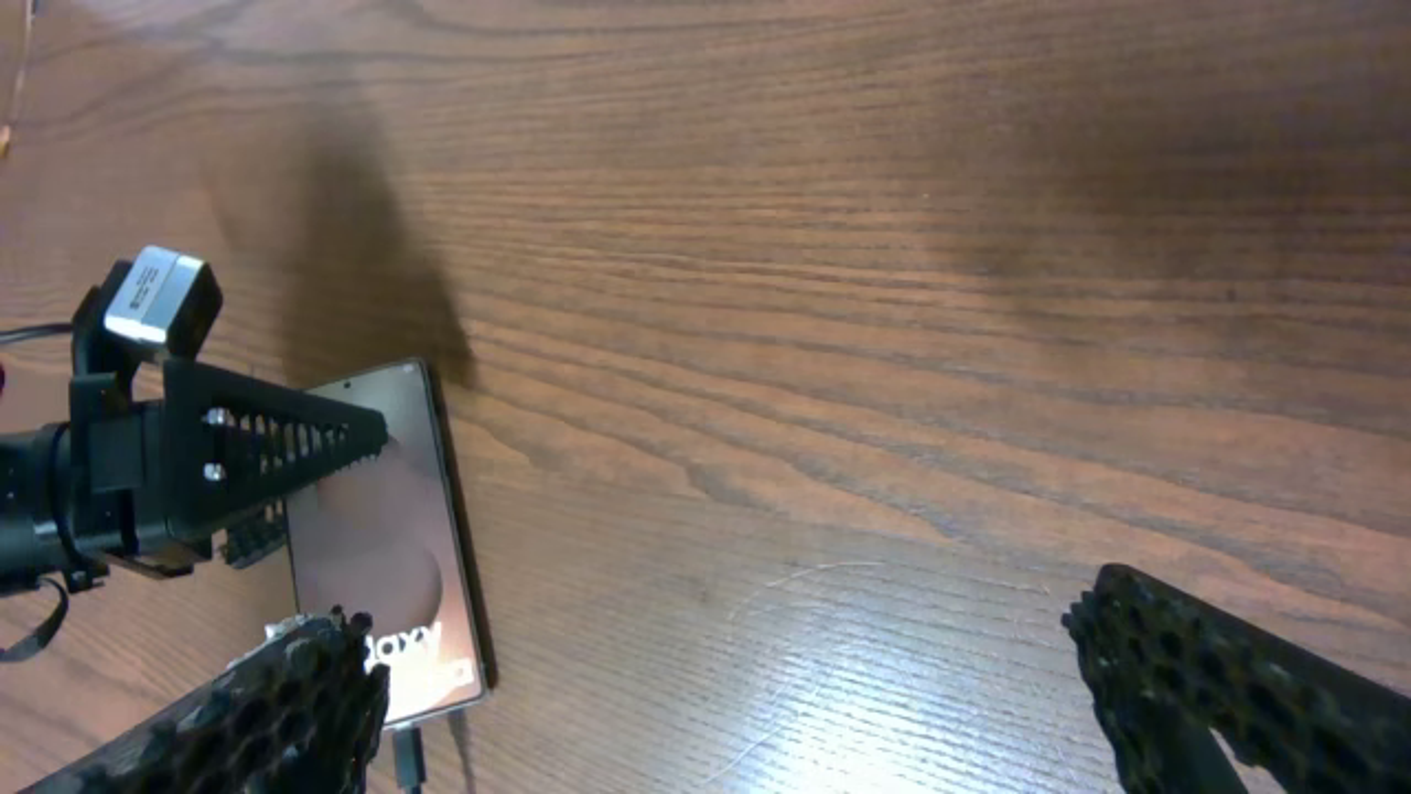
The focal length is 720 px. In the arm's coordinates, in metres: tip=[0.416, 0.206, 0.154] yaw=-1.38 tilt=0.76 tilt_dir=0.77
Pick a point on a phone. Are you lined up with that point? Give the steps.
Phone: at (375, 528)
Where the gripper would land if it went straight down: (927, 583)
Gap right in the picture ≈ -0.251 m
Gap up in the picture ≈ 0.018 m
Picture right, in the arm's axes = (cos(yaw), sin(yaw)) = (cos(-1.38), sin(-1.38)) = (0.190, -0.982)
Picture up, in the arm's axes = (-sin(yaw), cos(yaw)) = (0.982, 0.190)
Move = gap right · picture right + gap up · picture up = -0.251 · (0.190, -0.982) + 0.018 · (0.982, 0.190) = (-0.030, 0.250) m
Goal = tip + move = (0.416, 0.206) + (-0.030, 0.250) = (0.386, 0.456) m
Distance to move = √((-0.030)² + 0.250²) = 0.252 m
Lined up (within 0.02 m)? 0.252 ≥ 0.02, so no
